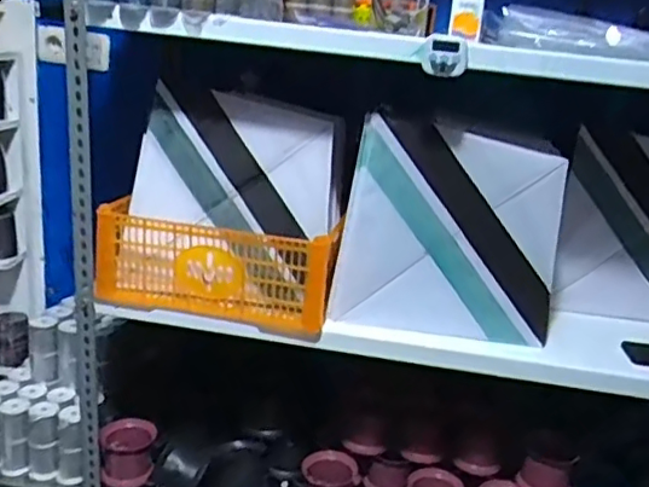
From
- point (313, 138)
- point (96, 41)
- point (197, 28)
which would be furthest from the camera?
point (96, 41)

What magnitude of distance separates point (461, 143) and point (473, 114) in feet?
0.475

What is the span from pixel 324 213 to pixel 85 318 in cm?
46.1

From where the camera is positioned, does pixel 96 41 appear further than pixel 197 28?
Yes

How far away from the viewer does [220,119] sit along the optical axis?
115.8cm

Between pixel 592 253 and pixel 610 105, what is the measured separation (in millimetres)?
288

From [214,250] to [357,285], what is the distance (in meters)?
0.247

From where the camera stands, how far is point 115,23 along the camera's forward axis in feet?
3.456

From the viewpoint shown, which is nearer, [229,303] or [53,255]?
[229,303]

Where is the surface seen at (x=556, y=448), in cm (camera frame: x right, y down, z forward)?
(52.1, 46.1, 152.0)

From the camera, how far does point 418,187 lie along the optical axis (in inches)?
42.87

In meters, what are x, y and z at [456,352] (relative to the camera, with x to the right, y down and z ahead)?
(0.229, 0.189, 1.179)

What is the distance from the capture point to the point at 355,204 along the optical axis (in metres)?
1.137

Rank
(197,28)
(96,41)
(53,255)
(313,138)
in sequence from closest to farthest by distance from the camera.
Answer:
(197,28) < (313,138) < (96,41) < (53,255)

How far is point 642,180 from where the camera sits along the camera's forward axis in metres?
1.181

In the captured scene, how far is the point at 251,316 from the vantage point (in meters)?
1.167

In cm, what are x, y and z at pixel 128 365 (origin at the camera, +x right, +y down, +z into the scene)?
(-41.3, 25.8, 146.5)

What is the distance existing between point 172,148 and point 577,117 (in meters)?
0.705

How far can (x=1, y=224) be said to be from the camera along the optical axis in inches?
62.67

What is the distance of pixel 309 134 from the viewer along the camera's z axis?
1138 millimetres

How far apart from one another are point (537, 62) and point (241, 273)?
22.35 inches

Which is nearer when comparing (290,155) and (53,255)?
(290,155)

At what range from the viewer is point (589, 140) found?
1180 millimetres
